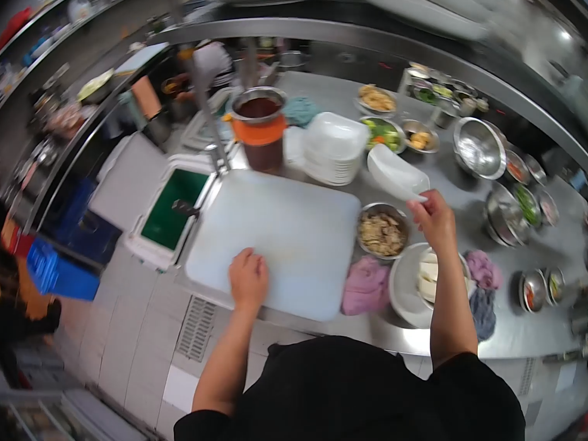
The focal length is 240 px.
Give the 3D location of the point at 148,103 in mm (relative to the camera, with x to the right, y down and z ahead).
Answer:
(-1143, -911, 1443)

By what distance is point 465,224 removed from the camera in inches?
25.09

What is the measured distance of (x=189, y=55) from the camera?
335mm

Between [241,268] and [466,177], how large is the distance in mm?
832

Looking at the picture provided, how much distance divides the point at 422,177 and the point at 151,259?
0.90 meters

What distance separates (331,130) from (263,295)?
1.444 feet

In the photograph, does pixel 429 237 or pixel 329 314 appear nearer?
pixel 429 237

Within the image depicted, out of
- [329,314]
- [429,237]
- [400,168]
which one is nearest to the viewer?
[429,237]

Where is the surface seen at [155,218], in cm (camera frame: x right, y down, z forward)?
(-68.1, -1.2, 103.0)

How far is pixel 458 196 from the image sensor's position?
2.338 feet

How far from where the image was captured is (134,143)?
0.77 meters

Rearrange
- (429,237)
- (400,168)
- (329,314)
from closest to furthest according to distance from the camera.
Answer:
(429,237) → (400,168) → (329,314)

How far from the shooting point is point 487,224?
0.58 meters

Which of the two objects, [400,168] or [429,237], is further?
[400,168]

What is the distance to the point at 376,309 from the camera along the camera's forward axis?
0.53 metres

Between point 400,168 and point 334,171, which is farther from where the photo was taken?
point 334,171

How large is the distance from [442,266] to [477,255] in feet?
1.23

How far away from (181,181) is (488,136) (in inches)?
53.63

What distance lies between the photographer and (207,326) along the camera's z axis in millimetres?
1325

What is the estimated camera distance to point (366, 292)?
0.53 m

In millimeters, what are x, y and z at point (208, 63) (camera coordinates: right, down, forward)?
(-655, -1181, 1415)

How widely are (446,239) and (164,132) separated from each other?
256.8 centimetres

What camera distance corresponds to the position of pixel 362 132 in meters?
0.56
